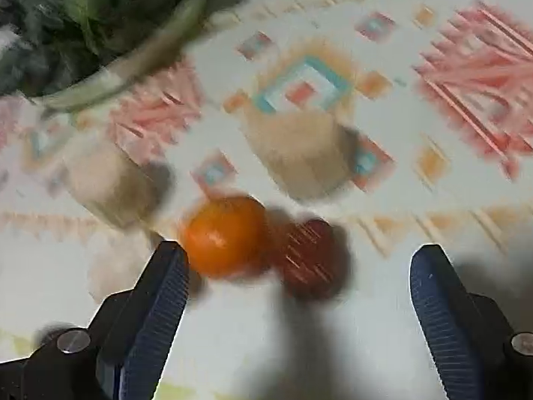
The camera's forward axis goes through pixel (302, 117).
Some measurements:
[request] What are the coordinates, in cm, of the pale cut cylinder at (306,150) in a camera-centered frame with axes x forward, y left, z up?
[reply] [16.8, -0.3, -0.7]
